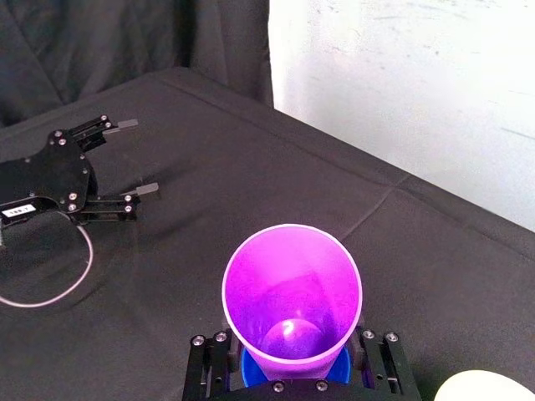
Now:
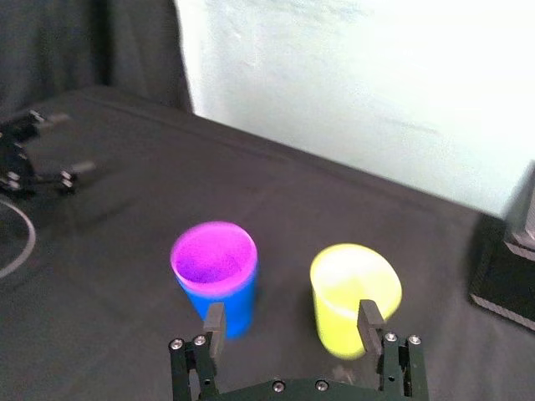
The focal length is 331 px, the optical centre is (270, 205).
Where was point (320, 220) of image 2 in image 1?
[423, 275]
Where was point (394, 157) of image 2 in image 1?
[510, 176]
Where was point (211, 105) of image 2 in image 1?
[292, 94]
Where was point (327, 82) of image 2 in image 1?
[436, 77]
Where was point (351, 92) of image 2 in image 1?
[467, 92]
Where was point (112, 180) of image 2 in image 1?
[182, 184]
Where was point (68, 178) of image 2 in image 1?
[129, 201]
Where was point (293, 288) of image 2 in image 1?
hidden
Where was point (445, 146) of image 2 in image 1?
out of view
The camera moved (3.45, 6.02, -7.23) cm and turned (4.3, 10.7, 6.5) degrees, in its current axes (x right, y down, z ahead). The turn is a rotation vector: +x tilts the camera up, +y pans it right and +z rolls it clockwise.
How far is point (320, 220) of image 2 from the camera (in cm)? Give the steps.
In image 1: (423, 275)
Lens distortion: small
Corrected for the turn = (423, 275) rotated by (-4.3, -10.7, -6.5) degrees = (363, 282)
Shift in y = 282 - 220 = 62 px
Pixels from centre = 282 - 205 = 77 px
Depth = (focal length × move down - pixels from centre × move ahead) / shift = (331 × 6.02 - 77 × (-7.23)) / 62 = (1992.62 - (-556.71)) / 62 = 2549.33 / 62 = 41.1 cm
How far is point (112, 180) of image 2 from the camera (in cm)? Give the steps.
In image 1: (182, 184)
Lens distortion: small
Corrected for the turn = (182, 184) rotated by (-4.3, -10.7, -6.5) degrees = (111, 223)
Shift in y = 223 - 180 = 43 px
Pixels from centre = 223 - 205 = 18 px
Depth = (focal length × move down - pixels from centre × move ahead) / shift = (331 × 6.02 - 18 × (-7.23)) / 43 = (1992.62 - (-130.14)) / 43 = 2122.76 / 43 = 49.4 cm
